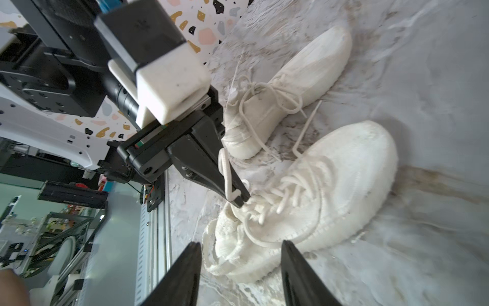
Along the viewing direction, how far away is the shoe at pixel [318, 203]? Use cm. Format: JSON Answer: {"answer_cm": 17.1}
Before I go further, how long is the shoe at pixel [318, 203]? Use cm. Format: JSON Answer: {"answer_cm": 21.8}
